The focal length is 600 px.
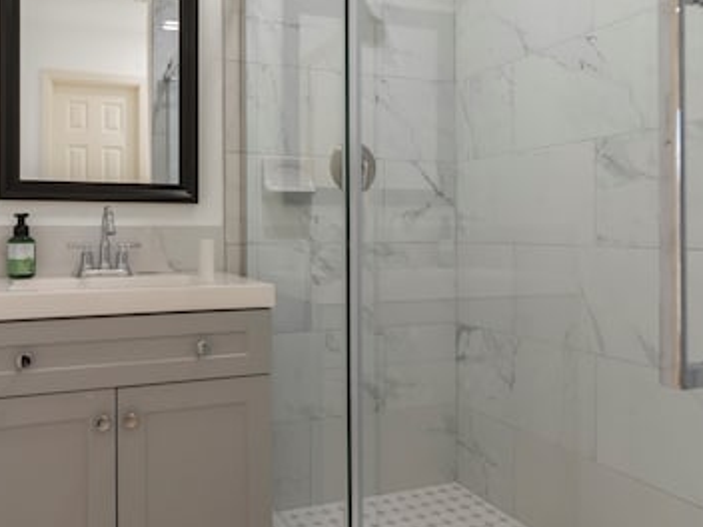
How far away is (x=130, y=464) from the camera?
1374 millimetres

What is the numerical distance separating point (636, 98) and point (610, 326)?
45 centimetres

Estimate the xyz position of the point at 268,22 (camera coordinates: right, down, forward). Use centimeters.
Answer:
(-26, -76, 184)

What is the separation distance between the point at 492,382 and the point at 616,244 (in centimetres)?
42

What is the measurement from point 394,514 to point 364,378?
0.32 meters

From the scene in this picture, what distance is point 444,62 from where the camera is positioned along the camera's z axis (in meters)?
1.45

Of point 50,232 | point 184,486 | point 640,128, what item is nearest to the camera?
point 640,128

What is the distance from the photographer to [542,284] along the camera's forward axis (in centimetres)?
140

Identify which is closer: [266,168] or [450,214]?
[450,214]

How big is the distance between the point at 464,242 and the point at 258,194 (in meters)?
0.73

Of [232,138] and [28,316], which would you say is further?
[232,138]

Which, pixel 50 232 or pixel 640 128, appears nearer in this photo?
pixel 640 128

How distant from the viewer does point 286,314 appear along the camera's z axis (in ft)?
5.57

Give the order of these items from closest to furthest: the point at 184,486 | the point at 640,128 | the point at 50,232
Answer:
1. the point at 640,128
2. the point at 184,486
3. the point at 50,232

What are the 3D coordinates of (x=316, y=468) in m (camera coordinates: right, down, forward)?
(-0.10, 0.54, 1.66)

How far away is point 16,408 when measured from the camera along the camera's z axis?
1.25m

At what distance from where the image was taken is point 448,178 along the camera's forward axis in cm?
144

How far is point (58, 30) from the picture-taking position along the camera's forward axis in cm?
169

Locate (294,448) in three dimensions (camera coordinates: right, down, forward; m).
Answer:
(-0.17, 0.50, 1.69)

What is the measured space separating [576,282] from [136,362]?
0.98 m

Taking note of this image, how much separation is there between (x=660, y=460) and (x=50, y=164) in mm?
1680

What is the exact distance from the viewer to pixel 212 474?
1475 millimetres

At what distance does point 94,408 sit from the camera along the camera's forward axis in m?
1.33
